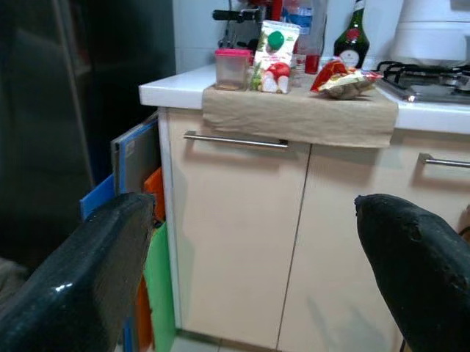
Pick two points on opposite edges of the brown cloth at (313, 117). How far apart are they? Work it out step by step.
Physical span ≈ 33.8 cm
Edge pixels: (203, 117), (396, 117)
Span in the image = 396 - 203 = 193 px
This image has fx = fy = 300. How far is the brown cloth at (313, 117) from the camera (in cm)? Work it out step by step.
Depth = focal length × physical span / span in the image = 300 × 33.8 / 193 = 52.5 cm
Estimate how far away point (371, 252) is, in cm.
9.2
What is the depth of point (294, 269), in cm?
69.4
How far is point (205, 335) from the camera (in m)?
0.933
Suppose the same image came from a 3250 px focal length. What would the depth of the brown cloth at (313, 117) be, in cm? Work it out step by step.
Depth = focal length × physical span / span in the image = 3250 × 33.8 / 193 = 569.2 cm
